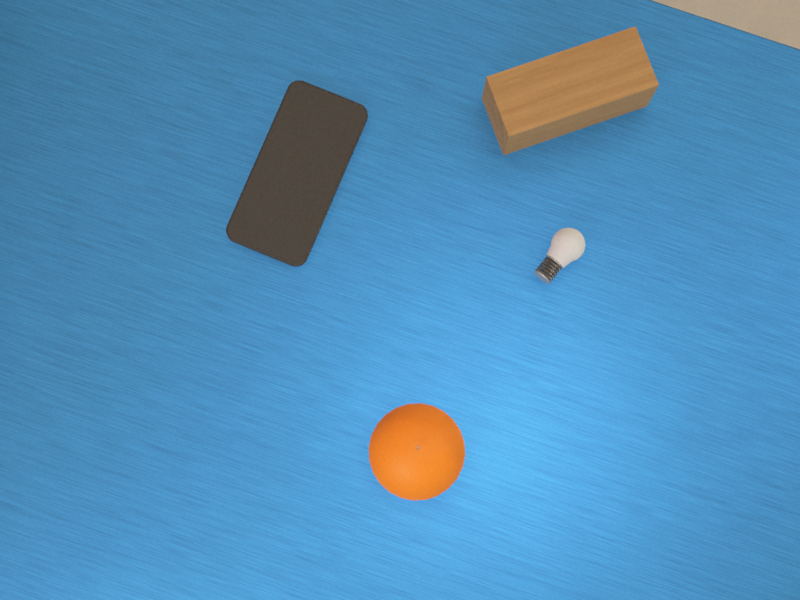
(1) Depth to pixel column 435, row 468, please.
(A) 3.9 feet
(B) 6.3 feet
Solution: A
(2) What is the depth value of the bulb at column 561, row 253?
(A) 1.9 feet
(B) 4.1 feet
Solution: B
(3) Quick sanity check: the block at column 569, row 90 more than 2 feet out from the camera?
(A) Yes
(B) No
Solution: A
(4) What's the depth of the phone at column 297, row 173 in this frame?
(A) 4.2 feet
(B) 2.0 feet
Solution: A
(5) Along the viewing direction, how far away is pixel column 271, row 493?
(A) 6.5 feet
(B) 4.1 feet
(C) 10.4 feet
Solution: B
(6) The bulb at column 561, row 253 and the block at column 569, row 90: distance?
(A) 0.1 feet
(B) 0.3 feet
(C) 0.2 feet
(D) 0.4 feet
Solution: D
